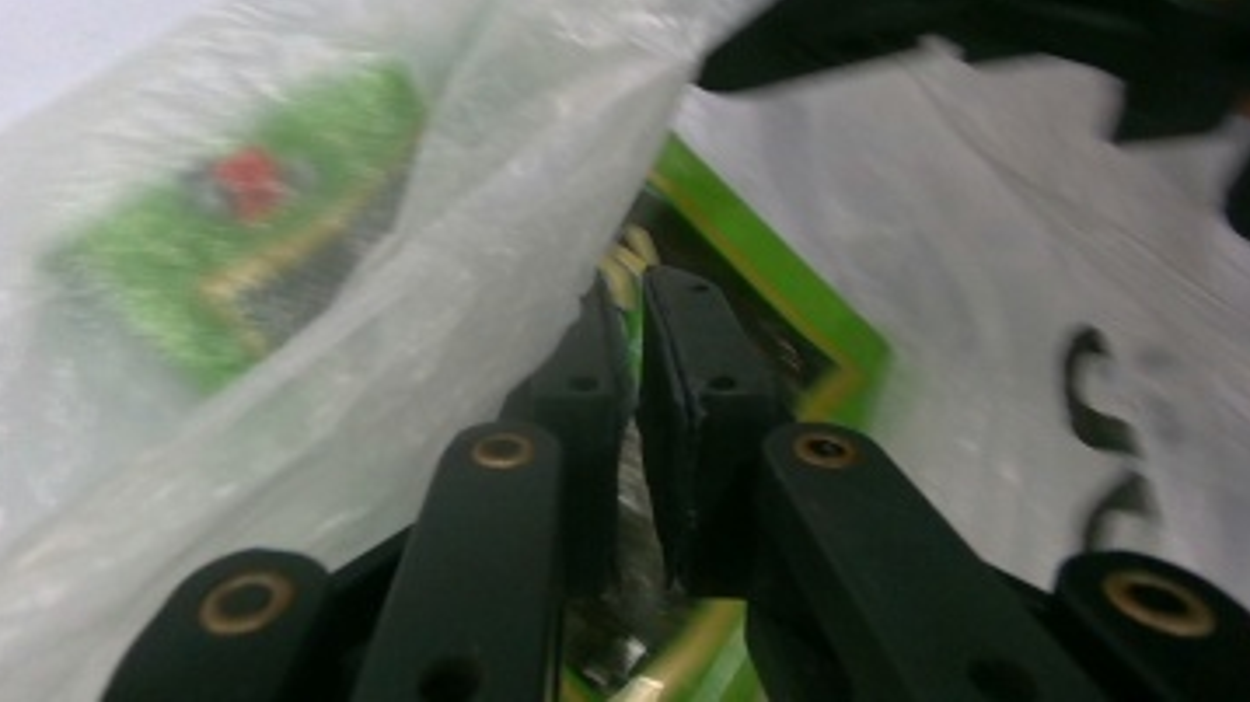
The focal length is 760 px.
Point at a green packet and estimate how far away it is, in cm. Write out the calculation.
Location: (218, 260)
Endpoints: (129, 326), (425, 109)
Apparent size = sqrt((425 - 129)**2 + (326 - 109)**2) = 367 px
Physical size ~ 7.4 cm
Depth = focal length * physical size / apparent size = 760 * 7.4 / 367 = 15.3 cm
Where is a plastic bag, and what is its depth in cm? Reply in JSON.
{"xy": [40, 473], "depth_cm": 10.8}
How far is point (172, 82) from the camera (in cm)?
15.8
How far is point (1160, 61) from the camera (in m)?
0.10
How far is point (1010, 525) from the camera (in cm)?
17.8
